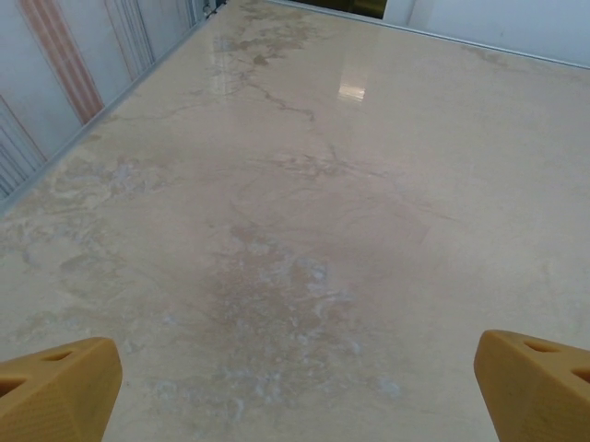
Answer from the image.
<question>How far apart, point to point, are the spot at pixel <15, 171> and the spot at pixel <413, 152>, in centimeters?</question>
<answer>32.7</answer>
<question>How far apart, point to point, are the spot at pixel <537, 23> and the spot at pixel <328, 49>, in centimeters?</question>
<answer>28.2</answer>
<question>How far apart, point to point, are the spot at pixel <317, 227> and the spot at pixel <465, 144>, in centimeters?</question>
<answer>16.5</answer>
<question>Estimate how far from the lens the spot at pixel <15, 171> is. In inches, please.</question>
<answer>11.2</answer>
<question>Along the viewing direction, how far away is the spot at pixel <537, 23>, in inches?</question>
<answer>17.8</answer>
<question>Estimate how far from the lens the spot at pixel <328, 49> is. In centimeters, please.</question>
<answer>40.1</answer>
